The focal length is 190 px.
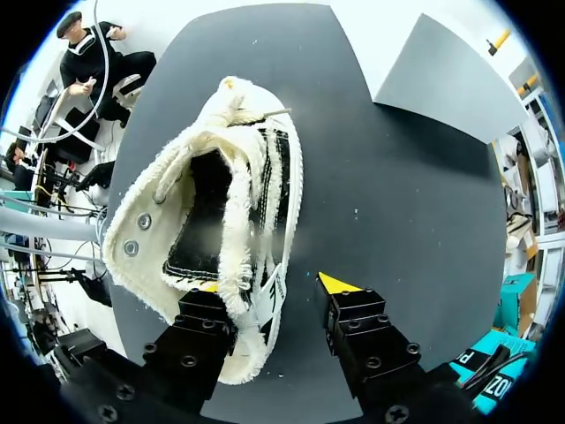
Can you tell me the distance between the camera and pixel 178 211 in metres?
0.114

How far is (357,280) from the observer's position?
0.506 ft

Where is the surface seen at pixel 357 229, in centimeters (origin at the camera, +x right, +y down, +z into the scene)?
(6.7, 1.8, 16.1)

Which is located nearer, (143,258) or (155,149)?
(143,258)

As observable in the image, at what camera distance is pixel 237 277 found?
0.252ft

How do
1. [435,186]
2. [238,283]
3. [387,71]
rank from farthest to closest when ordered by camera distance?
[435,186]
[387,71]
[238,283]

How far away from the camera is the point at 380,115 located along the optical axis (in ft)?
0.585

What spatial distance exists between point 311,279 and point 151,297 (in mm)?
129

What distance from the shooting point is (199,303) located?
0.076m

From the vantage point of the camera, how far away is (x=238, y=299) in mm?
77

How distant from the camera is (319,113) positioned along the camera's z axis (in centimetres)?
18.0

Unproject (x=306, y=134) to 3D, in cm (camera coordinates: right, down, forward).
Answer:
(2.3, -7.5, 17.6)

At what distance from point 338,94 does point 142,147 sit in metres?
0.256

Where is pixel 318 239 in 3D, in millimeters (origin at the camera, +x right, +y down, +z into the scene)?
(30, 26, 161)

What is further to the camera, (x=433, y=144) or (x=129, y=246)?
(x=433, y=144)

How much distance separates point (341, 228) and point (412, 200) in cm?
8.9

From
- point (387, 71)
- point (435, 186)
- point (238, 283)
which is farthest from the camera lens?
point (435, 186)

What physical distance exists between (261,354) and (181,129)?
239 mm

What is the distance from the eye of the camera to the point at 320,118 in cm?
17.8

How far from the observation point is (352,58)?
0.638ft

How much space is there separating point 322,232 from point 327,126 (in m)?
0.108

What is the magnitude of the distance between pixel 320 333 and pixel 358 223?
0.112 m
